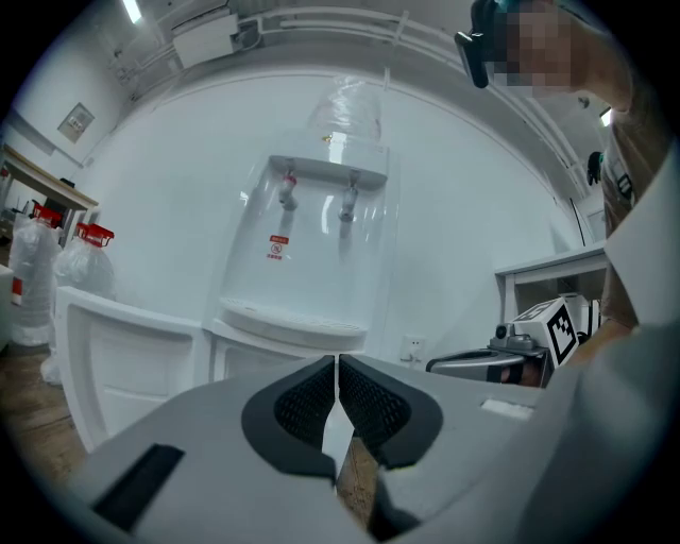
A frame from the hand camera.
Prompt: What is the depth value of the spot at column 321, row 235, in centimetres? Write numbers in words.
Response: twenty-nine centimetres

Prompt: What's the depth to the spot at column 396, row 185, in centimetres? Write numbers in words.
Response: twenty-nine centimetres

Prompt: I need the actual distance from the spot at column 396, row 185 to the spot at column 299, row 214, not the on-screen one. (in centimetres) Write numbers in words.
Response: twenty centimetres

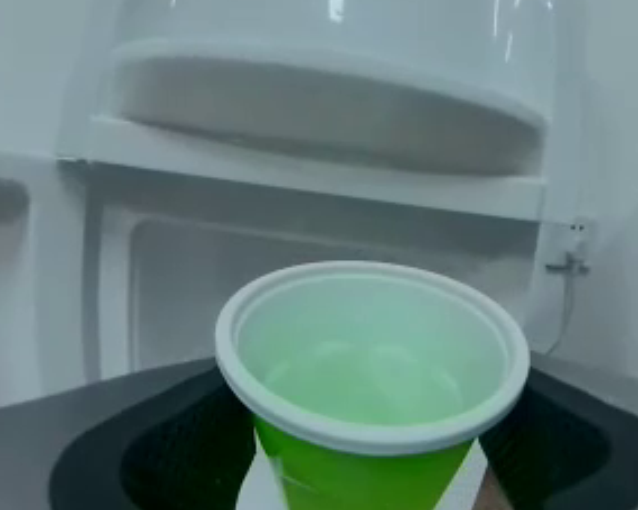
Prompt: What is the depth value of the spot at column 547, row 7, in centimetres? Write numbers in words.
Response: fourteen centimetres

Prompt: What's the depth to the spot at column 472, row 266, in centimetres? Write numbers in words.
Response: twenty centimetres

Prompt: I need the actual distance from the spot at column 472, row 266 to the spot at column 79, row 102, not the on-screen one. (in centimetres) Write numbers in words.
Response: twenty-five centimetres

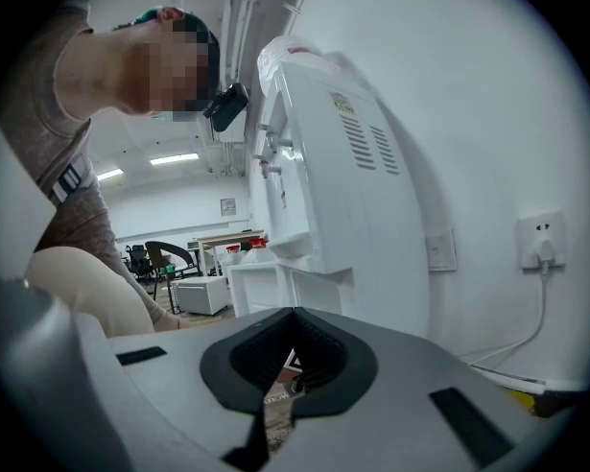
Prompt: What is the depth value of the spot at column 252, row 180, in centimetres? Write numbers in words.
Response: three hundred nineteen centimetres

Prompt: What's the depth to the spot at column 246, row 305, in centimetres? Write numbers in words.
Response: fifty-nine centimetres

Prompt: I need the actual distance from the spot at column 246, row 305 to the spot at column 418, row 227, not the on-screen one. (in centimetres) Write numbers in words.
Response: sixty-eight centimetres

